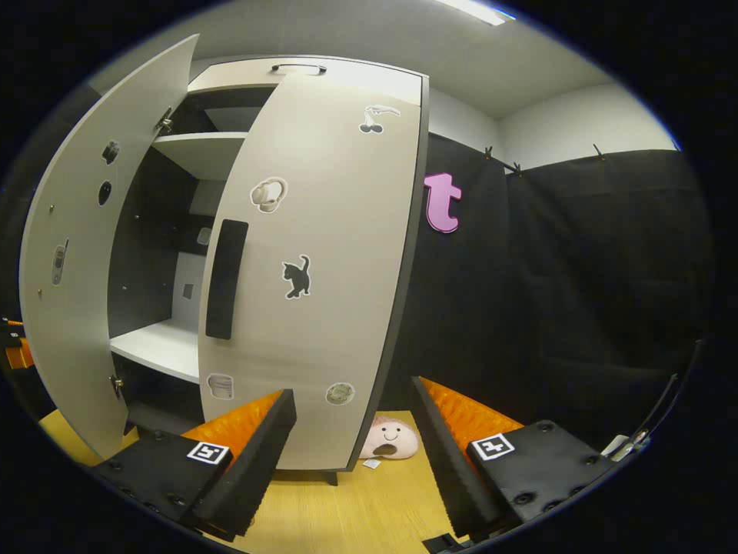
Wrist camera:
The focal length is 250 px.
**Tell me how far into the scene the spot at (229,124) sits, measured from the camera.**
46.9 centimeters

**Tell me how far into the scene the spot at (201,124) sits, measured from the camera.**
39.8 centimeters

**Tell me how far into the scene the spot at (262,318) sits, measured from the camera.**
26.3 centimeters

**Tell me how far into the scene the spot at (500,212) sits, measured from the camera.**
102.7 centimeters

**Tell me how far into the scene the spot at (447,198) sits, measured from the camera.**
95.4 centimeters

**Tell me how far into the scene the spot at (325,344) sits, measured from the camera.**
30.4 centimeters

